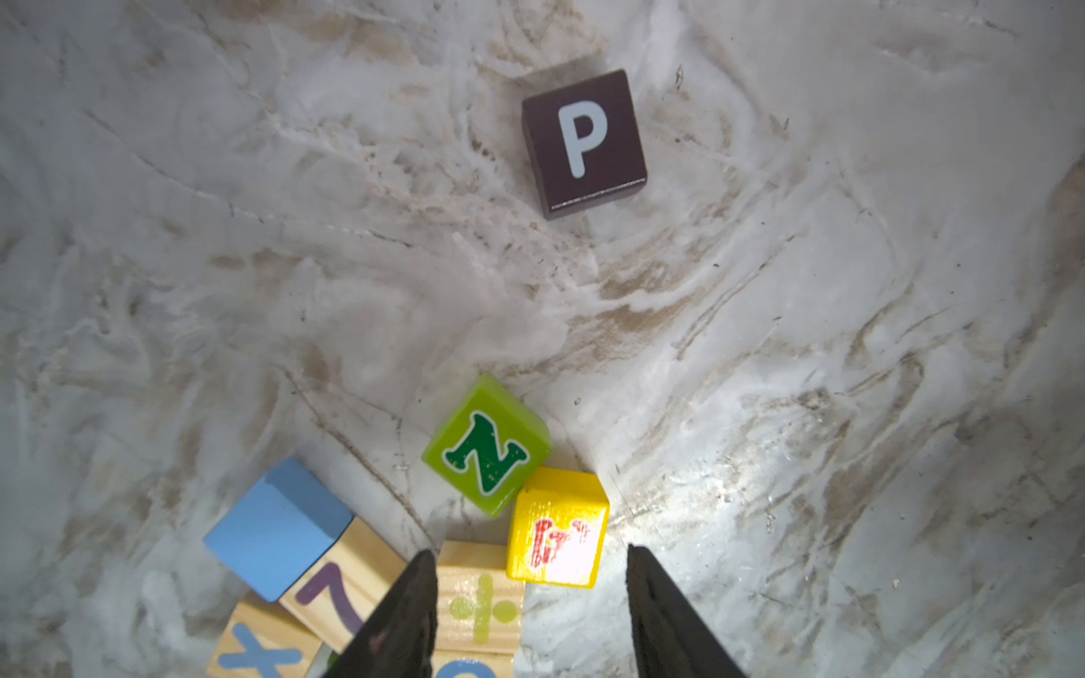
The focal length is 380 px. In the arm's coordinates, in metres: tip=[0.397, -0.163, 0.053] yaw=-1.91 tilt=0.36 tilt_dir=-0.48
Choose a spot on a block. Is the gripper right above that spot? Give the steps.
Block: at (487, 448)
Where the gripper would land: (532, 519)
Offset right in the picture ~ -0.013 m
Offset up in the picture ~ 0.022 m
Picture right, in the arm's axes = (cos(yaw), sin(yaw)) = (cos(-1.91), sin(-1.91)) = (-0.333, -0.943)
Picture up, in the arm's axes = (-sin(yaw), cos(yaw)) = (0.943, -0.333)
Move = offset right * picture right + offset up * picture up = -0.013 * (-0.333, -0.943) + 0.022 * (0.943, -0.333) = (0.025, 0.005) m
Goal = tip + move = (0.397, -0.163) + (0.025, 0.005) = (0.422, -0.158) m
Distance to move = sqrt(0.025**2 + 0.005**2) = 0.025 m
Lined up (within 0.02 m)? 0.025 >= 0.02, so no
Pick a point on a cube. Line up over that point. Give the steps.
Cube: at (582, 135)
Where the gripper would land: (532, 519)
Offset right in the picture ~ 0.015 m
Offset up in the picture ~ 0.105 m
Picture right, in the arm's axes = (cos(yaw), sin(yaw)) = (cos(-1.91), sin(-1.91)) = (-0.333, -0.943)
Picture up, in the arm's axes = (-sin(yaw), cos(yaw)) = (0.943, -0.333)
Move = offset right * picture right + offset up * picture up = 0.015 * (-0.333, -0.943) + 0.105 * (0.943, -0.333) = (0.094, -0.049) m
Goal = tip + move = (0.397, -0.163) + (0.094, -0.049) = (0.491, -0.212) m
Distance to move = sqrt(0.094**2 + (-0.049)**2) = 0.106 m
Lined up already (within 0.02 m)? 0.106 >= 0.02, so no
